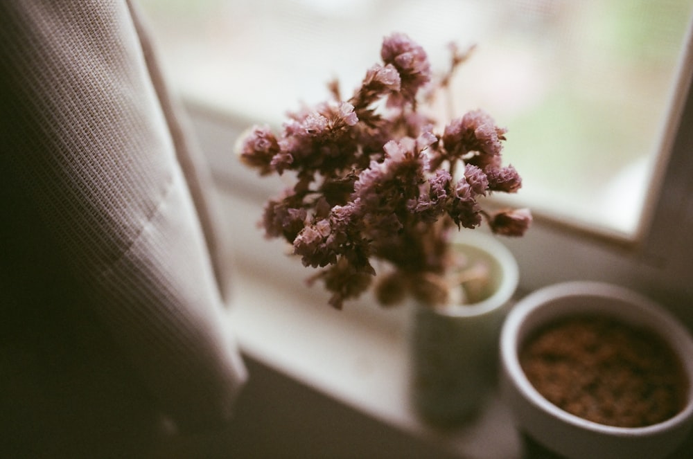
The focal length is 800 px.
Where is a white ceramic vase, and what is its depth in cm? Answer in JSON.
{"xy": [461, 339], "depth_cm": 41.0}
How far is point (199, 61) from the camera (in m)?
0.536
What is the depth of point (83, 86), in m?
0.310
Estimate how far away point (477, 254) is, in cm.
44.6
